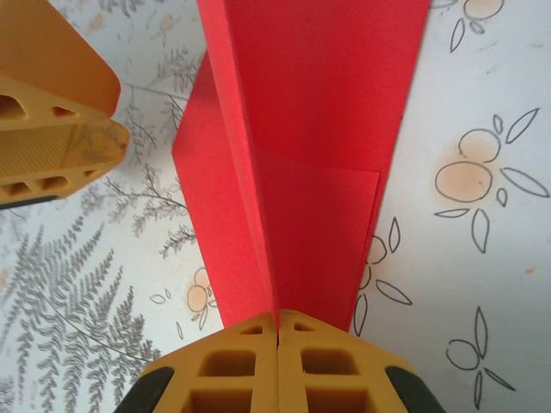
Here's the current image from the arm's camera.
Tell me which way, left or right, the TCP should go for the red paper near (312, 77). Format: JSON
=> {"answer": "right"}
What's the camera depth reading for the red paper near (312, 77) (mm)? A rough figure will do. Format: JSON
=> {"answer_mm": 106}
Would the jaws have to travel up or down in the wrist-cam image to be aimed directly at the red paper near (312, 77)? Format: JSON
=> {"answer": "up"}
